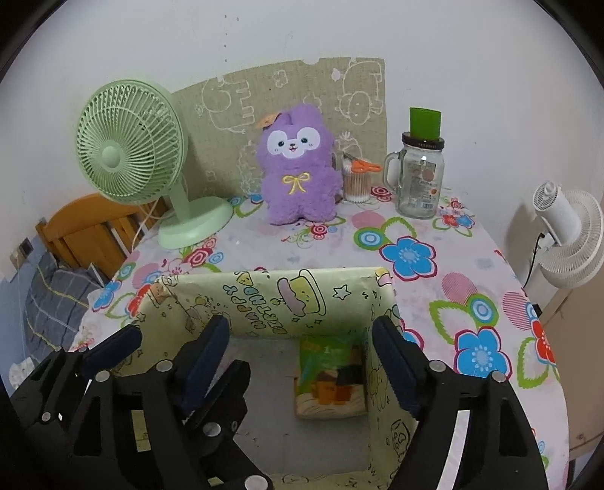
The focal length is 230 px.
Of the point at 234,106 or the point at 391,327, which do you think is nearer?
the point at 391,327

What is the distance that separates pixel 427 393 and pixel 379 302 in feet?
0.288

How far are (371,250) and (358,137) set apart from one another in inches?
9.94

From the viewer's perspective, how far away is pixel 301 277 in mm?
165

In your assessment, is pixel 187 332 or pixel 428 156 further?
pixel 428 156

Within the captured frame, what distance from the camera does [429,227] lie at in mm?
341

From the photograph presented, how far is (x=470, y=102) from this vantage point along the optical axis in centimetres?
31.1

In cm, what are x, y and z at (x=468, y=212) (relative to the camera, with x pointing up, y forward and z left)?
(9.1, 36.2, -33.0)

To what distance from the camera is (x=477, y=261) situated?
26.8cm

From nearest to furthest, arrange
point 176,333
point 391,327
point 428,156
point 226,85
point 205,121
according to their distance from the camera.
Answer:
point 391,327 < point 176,333 < point 428,156 < point 226,85 < point 205,121

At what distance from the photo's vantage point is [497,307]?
0.207 m

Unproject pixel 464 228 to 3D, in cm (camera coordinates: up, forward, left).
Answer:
(5.3, 32.8, -28.5)

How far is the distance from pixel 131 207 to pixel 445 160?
2.631 ft

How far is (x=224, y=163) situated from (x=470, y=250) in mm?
508

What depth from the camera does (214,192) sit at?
20.37 inches

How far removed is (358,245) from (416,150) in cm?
17.6

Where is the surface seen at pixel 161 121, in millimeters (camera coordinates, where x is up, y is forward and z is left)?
(180, 226, 182)

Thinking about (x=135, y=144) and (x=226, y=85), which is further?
(x=226, y=85)

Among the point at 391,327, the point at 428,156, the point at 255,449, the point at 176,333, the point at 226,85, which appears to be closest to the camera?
the point at 391,327

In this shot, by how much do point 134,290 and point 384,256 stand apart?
0.402m

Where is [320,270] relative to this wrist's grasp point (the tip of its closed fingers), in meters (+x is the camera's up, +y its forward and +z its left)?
(0.028, 0.033, -0.013)

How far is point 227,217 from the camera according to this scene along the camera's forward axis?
0.434 meters

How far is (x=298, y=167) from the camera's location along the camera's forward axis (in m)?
0.349

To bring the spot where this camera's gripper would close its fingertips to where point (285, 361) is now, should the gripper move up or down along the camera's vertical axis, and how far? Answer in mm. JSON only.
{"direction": "down", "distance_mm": 61}

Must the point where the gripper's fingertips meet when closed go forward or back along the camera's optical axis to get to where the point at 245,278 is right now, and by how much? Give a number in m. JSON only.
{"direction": "forward", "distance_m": 0.041}

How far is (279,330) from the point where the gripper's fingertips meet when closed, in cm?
7.9

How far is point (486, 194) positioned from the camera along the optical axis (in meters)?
0.444
